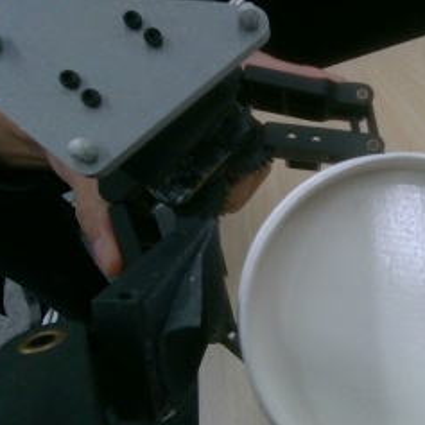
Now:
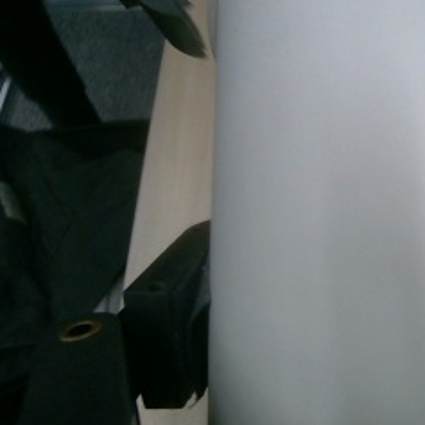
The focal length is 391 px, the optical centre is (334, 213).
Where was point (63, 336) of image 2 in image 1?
on the gripper
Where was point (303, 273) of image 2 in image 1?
out of view
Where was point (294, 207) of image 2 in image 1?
out of view
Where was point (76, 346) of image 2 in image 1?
on the gripper
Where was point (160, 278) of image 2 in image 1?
on the gripper
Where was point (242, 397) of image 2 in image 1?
out of view
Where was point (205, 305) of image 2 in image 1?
on the gripper
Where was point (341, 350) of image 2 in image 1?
out of view
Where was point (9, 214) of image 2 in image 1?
out of view
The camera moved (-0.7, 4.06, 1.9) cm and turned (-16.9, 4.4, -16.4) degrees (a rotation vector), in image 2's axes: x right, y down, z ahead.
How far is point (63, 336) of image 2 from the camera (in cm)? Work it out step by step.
Same point in image 1: it moves with the camera, so can't triangulate
Depth: about 6.2 cm
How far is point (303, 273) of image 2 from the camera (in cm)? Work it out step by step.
Same point in image 1: out of view, so can't triangulate
Depth: about 6.2 cm
